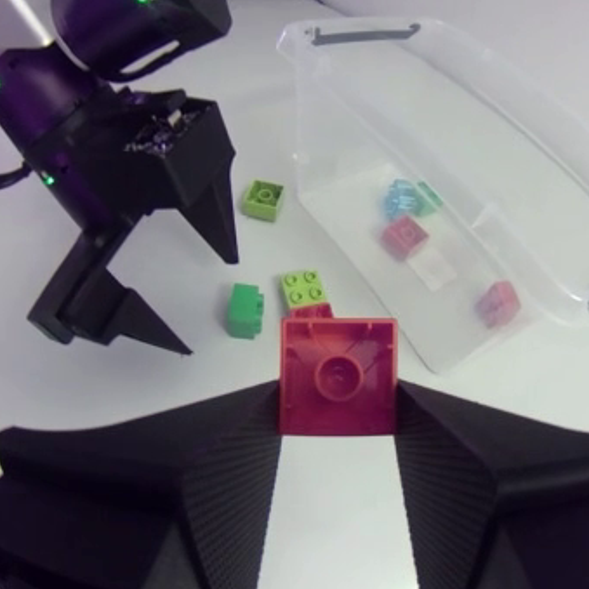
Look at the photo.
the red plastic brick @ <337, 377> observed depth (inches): 3.9
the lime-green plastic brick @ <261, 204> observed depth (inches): 13.8
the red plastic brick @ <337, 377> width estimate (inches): 1.1
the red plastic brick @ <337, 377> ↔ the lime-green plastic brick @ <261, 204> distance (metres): 0.280
